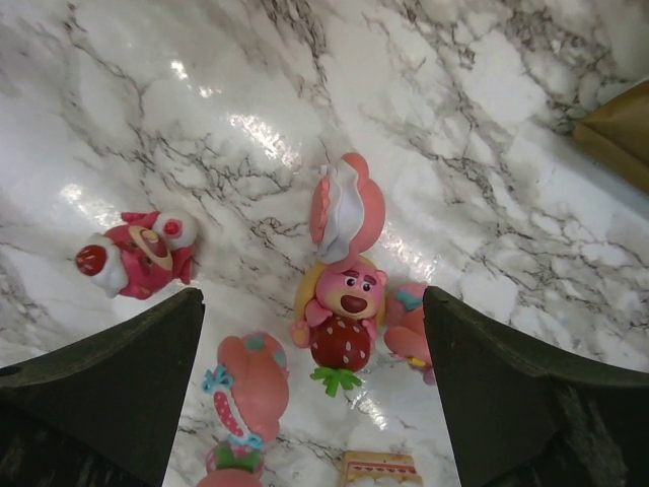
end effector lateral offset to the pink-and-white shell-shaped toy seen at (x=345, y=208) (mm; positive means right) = 15
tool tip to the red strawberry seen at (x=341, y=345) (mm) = 57
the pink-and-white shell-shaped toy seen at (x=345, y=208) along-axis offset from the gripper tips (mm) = 48
